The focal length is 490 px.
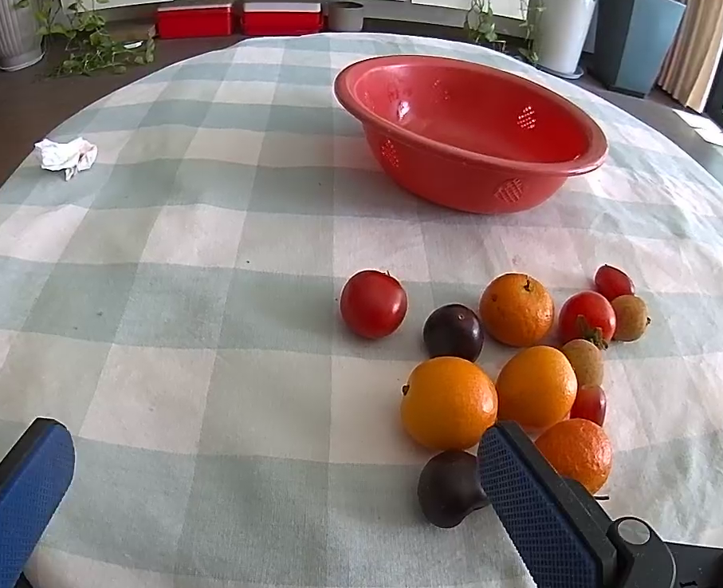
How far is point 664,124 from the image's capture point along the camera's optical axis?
5.997 feet

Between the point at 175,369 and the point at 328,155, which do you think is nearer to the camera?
the point at 175,369

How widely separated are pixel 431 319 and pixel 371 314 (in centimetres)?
2.9

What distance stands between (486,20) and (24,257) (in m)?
2.028

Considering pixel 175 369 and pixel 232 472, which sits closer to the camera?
pixel 232 472

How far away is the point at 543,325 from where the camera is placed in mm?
232

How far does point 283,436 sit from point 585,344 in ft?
0.480

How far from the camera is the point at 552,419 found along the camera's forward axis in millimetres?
195

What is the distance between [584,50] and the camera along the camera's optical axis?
2110mm

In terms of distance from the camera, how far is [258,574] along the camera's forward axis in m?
0.150

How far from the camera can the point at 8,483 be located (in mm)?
70

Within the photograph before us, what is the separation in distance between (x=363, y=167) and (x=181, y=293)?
0.550 ft

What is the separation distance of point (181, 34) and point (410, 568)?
2269 mm

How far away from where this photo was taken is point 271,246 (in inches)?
10.81

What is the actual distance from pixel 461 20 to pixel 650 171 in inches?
84.16

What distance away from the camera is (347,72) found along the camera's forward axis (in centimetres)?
33.0

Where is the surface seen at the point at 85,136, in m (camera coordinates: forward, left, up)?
(0.348, 0.225, 0.133)

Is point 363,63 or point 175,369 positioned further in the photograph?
point 363,63

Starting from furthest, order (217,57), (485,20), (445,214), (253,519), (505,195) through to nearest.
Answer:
(485,20)
(217,57)
(445,214)
(505,195)
(253,519)

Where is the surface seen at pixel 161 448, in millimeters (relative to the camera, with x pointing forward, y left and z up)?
(181, 79, -64)

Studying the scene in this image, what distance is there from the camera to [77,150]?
30.2 cm

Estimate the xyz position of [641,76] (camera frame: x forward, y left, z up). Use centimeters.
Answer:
(193.5, -140.0, 100.6)

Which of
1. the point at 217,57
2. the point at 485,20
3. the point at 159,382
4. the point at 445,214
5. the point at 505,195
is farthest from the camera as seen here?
the point at 485,20
